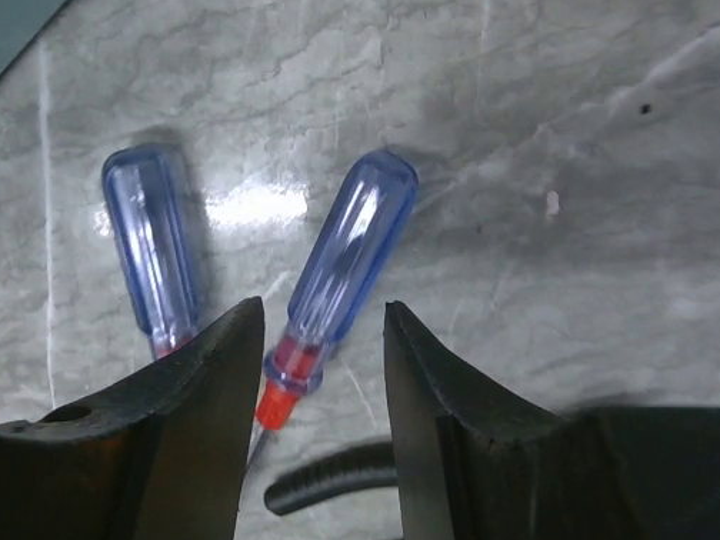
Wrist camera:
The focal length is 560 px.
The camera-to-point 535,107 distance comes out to 148 mm.
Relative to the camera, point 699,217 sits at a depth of 156 mm.
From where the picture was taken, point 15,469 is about 45 mm away.
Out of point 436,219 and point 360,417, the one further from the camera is point 360,417.
